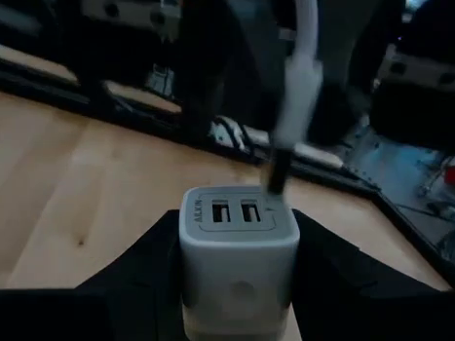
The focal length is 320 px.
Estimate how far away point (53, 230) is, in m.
0.26
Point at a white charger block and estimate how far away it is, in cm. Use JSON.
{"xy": [239, 229], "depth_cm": 8.4}
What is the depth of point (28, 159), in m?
0.32
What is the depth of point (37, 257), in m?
0.23
